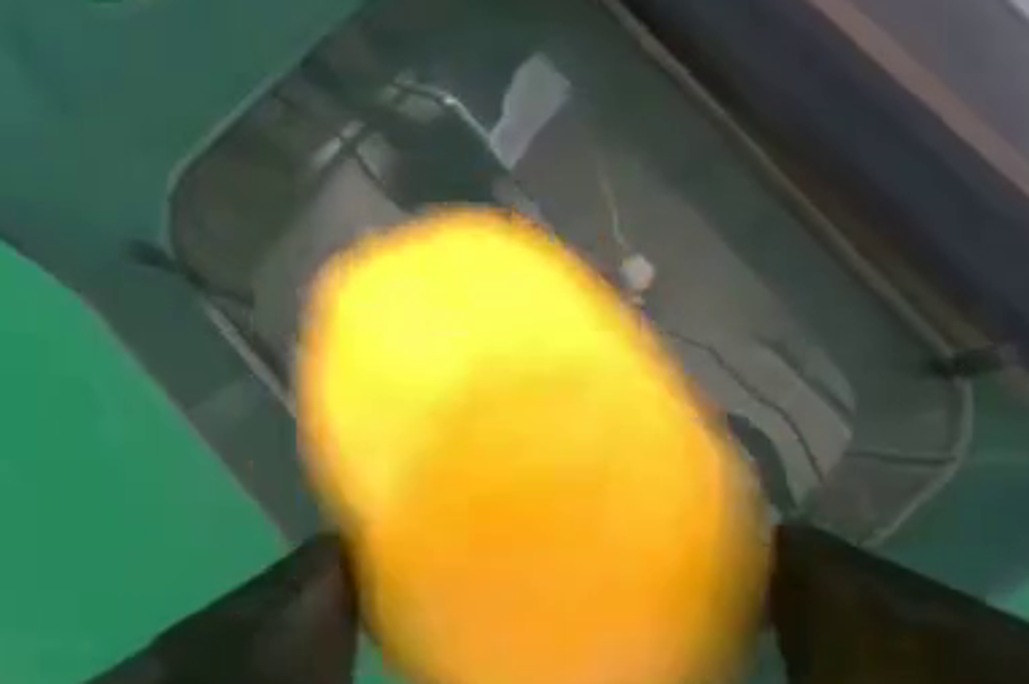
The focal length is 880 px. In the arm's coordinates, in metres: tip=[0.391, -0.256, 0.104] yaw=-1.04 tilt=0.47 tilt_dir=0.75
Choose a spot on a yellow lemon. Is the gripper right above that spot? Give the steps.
Yellow lemon: at (532, 477)
Where the gripper would land: (547, 572)
Offset right in the image ≈ -0.001 m
Offset up in the image ≈ 0.011 m
Image right, in the arm's axes = (cos(yaw), sin(yaw)) = (cos(-1.04), sin(-1.04)) = (0.506, -0.862)
Image up, in the arm's axes = (-sin(yaw), cos(yaw)) = (0.862, 0.506)
Move = offset right · image right + offset up · image up = -0.001 · (0.506, -0.862) + 0.011 · (0.862, 0.506) = (0.009, 0.006) m
New position = tip + move = (0.391, -0.256) + (0.009, 0.006) = (0.400, -0.250) m
Length of the move = √(0.009² + 0.006²) = 0.011 m
Lined up (within 0.02 m)? 0.011 < 0.02, so yes
